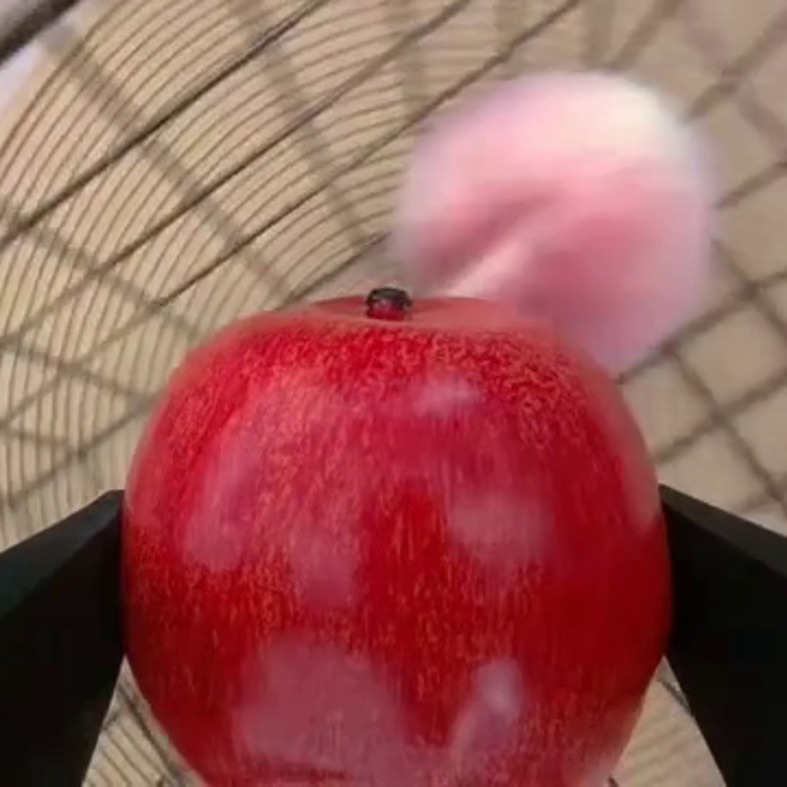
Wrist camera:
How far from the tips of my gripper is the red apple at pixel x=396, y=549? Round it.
4 cm

